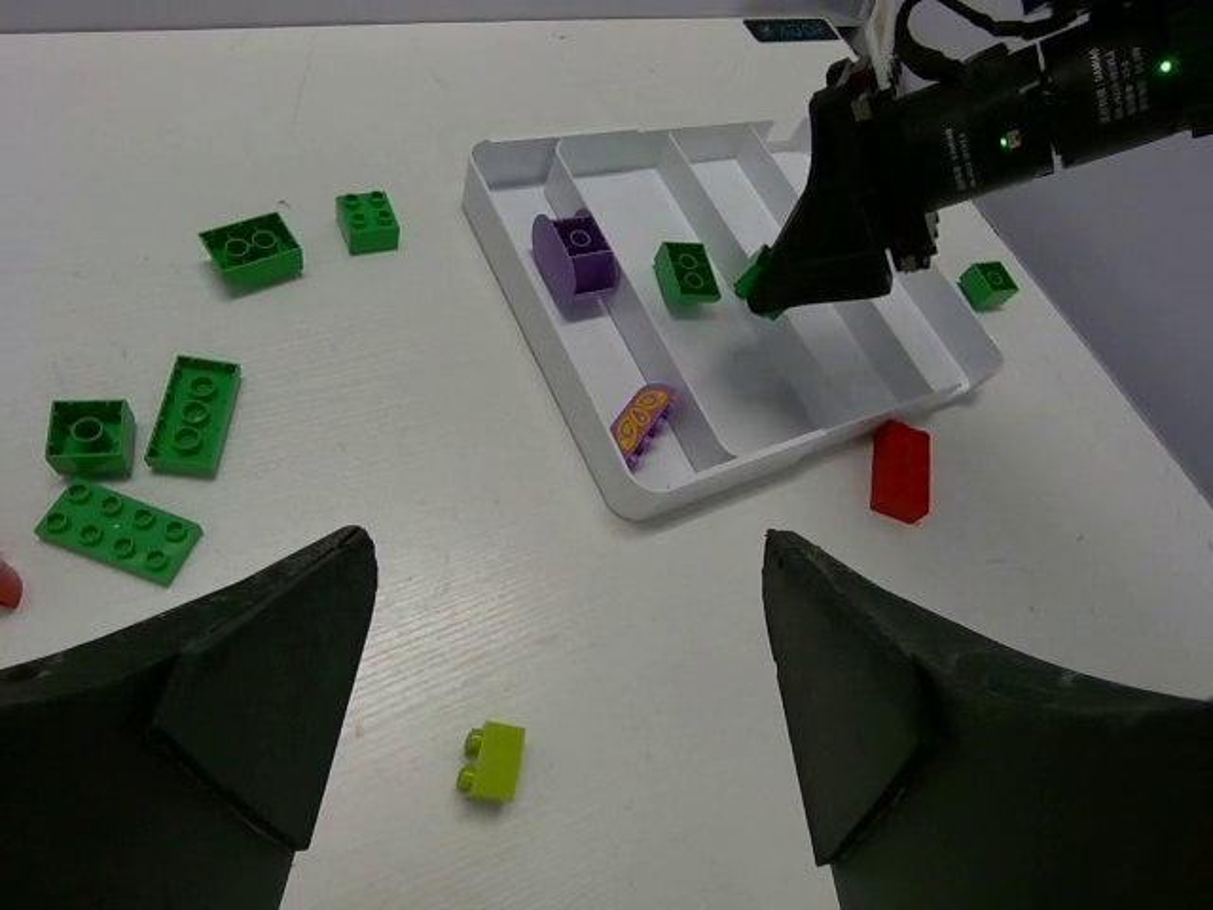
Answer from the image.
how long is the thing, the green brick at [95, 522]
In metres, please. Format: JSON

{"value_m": 0.065}

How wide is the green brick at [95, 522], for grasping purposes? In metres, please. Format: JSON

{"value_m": 0.033}

